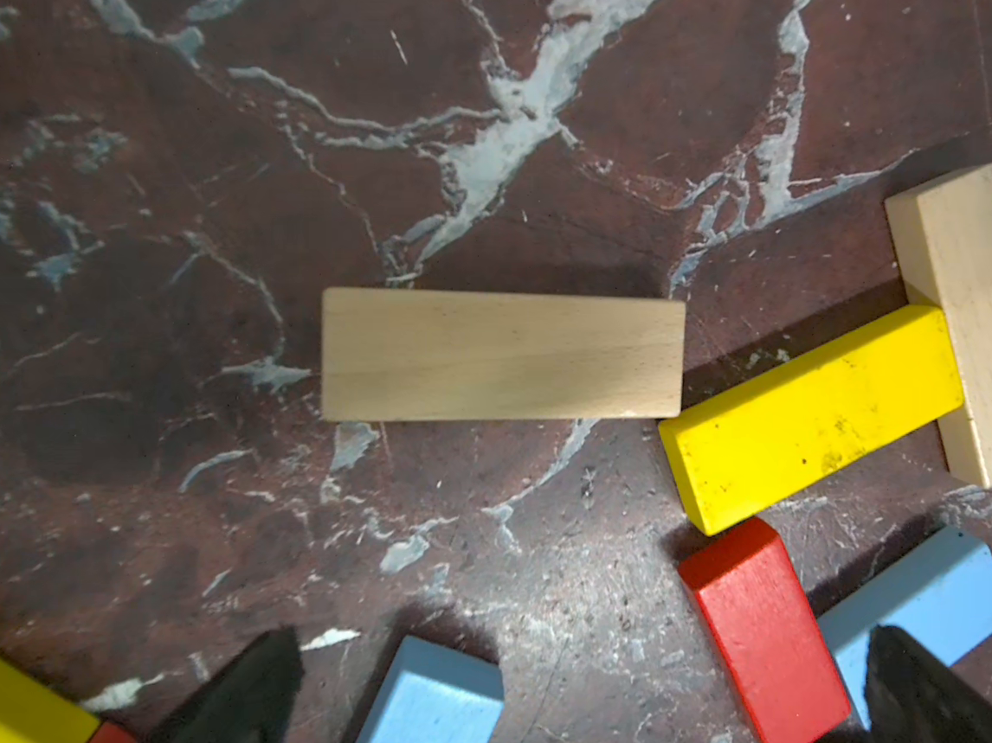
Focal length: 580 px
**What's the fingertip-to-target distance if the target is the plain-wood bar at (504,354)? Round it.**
3 in

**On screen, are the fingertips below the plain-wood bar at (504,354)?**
yes

